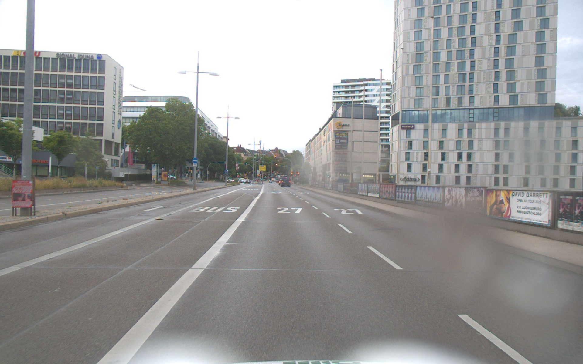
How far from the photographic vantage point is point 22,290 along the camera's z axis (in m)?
6.62

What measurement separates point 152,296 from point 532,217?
437 inches

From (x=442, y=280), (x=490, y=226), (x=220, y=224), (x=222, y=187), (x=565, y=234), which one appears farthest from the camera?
(x=222, y=187)

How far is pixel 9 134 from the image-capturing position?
41428mm

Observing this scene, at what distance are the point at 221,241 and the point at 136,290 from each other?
209 inches

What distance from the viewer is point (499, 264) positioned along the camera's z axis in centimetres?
916

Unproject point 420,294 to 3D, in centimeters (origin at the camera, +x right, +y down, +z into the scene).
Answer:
(168, 149, 667)

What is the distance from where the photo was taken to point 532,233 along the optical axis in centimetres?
1359

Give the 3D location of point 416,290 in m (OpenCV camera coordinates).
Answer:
(1.69, 1.49, 6.91)

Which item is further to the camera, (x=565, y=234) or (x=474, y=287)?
(x=565, y=234)

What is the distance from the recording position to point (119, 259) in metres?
9.35

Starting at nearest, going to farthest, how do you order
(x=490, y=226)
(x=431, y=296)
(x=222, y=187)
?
1. (x=431, y=296)
2. (x=490, y=226)
3. (x=222, y=187)

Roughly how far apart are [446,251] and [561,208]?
372 cm

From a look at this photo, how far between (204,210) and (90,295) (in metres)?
17.6

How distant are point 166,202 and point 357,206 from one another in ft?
37.4

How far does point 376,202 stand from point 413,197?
6.16 metres

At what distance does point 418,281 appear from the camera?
295 inches

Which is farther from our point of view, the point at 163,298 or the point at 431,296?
the point at 431,296

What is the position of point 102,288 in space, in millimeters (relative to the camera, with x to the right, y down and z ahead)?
(-2692, 1446, 6795)

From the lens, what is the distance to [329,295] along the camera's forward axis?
21.3 ft

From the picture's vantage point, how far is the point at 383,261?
9.31 m

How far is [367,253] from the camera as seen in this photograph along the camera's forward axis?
10318mm
